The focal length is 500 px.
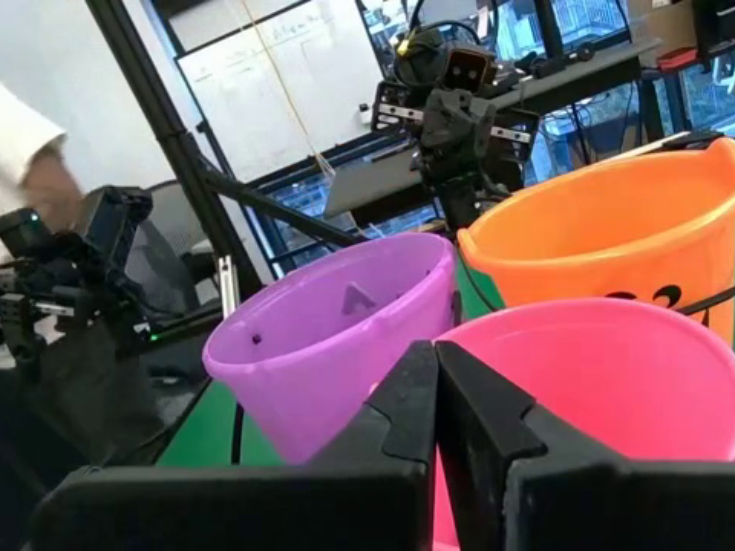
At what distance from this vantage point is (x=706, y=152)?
0.962 ft

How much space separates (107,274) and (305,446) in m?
0.647

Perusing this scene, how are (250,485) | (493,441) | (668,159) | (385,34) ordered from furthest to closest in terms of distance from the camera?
1. (385,34)
2. (668,159)
3. (493,441)
4. (250,485)

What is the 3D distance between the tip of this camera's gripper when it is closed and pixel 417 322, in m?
0.165

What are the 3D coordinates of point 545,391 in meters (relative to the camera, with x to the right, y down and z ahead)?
(0.094, 0.061, 0.257)

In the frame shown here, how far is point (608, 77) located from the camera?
100.3 cm

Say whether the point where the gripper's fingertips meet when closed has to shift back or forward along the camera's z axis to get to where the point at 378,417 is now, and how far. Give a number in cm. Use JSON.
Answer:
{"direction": "back", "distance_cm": 3.8}

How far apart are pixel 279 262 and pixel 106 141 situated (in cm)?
137.3

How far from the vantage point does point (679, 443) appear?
0.208 meters

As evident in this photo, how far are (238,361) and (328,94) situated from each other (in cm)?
323.5

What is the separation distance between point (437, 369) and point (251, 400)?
0.211 metres

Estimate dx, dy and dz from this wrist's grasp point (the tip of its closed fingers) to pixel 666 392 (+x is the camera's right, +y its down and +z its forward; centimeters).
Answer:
(11.4, 3.2, 10.0)

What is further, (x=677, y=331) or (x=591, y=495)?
(x=677, y=331)

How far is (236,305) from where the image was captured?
0.746m

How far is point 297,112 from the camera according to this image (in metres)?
3.372

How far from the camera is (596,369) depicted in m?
0.239

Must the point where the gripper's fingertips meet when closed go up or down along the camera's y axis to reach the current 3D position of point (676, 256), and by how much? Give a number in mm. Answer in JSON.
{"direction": "up", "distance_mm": 28}

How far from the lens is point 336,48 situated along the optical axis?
126.96 inches

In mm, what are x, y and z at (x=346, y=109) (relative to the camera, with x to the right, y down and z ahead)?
(-134, -1114, 3354)

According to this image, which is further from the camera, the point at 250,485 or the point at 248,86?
the point at 248,86

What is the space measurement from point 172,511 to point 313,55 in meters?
3.537

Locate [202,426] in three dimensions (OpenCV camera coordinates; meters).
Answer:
(-0.173, 0.159, 0.533)

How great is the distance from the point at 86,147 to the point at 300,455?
350.9 centimetres

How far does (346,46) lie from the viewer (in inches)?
126.69

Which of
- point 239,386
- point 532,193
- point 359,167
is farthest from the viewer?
point 359,167

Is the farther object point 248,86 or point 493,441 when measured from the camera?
point 248,86

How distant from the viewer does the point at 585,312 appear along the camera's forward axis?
0.769 feet
